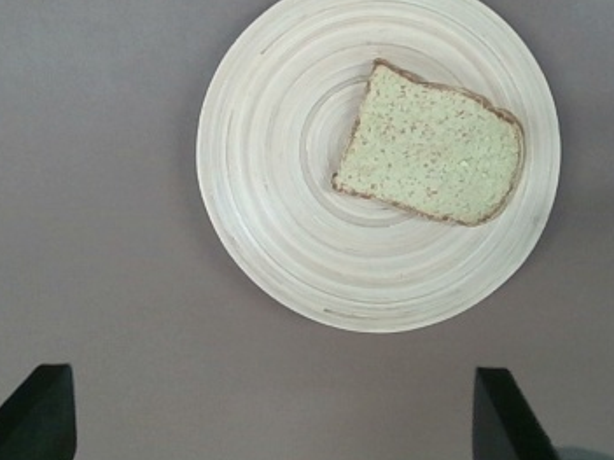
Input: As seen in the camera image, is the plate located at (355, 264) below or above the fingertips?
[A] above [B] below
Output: A
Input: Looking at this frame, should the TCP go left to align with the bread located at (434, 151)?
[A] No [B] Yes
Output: A
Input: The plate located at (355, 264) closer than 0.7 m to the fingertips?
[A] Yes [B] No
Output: A
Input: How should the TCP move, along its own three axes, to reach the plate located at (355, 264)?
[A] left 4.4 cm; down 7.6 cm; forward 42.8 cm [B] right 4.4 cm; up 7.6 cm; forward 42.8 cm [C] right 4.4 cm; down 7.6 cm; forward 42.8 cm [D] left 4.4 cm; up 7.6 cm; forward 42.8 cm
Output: C
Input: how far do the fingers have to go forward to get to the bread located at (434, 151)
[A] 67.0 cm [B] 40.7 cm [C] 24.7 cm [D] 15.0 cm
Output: B
